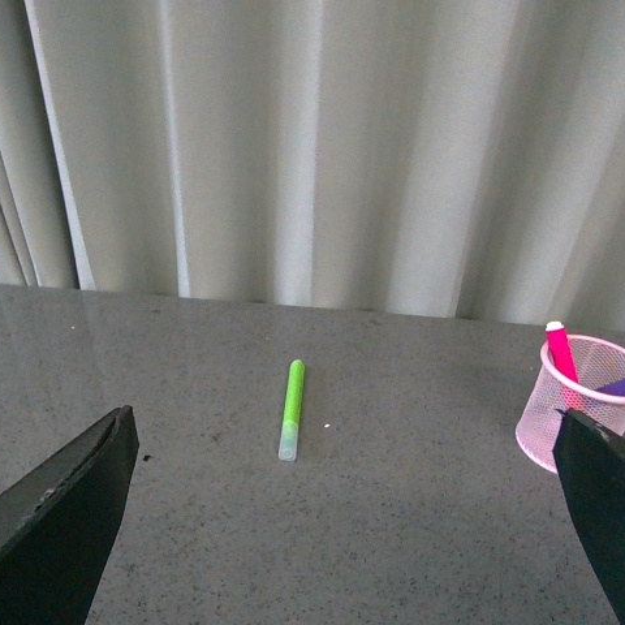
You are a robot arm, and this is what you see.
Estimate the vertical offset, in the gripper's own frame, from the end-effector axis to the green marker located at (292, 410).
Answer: 10.0 inches down
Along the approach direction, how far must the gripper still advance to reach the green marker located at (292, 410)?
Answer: approximately 12.2 inches
